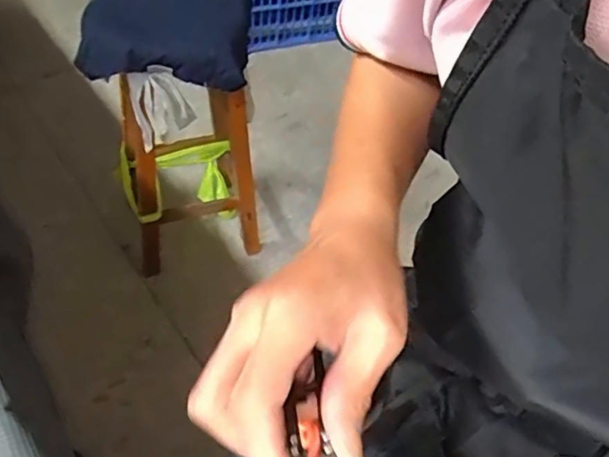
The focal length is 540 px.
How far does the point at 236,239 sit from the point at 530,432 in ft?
3.769

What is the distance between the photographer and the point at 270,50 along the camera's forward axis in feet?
6.210

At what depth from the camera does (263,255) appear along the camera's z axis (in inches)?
55.66

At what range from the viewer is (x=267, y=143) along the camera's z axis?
5.346 ft

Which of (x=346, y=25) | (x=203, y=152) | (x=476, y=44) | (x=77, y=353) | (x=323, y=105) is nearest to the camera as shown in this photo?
(x=476, y=44)

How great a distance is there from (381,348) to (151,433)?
1004 millimetres

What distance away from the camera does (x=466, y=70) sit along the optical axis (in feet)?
0.702

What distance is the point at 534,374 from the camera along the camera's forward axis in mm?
253

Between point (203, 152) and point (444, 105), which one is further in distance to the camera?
point (203, 152)

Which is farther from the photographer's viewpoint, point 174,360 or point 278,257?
point 278,257

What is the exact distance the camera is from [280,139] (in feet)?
5.451

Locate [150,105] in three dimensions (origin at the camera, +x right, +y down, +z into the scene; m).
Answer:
(-0.276, -0.218, 0.951)

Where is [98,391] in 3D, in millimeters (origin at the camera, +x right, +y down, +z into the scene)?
(-445, 351, 1116)

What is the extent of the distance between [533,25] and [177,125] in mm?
837

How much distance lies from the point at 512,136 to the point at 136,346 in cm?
113.0

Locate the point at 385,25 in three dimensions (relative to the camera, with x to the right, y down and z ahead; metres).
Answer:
(0.042, -0.108, 0.302)

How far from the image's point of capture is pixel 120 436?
3.562ft

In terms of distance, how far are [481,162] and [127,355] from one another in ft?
3.604

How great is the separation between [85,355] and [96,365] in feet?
0.105

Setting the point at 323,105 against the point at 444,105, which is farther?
the point at 323,105

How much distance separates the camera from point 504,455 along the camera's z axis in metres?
0.290

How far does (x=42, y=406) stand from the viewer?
1.031 m

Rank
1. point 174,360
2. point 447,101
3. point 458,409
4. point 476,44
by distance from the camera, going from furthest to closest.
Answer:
1. point 174,360
2. point 458,409
3. point 447,101
4. point 476,44
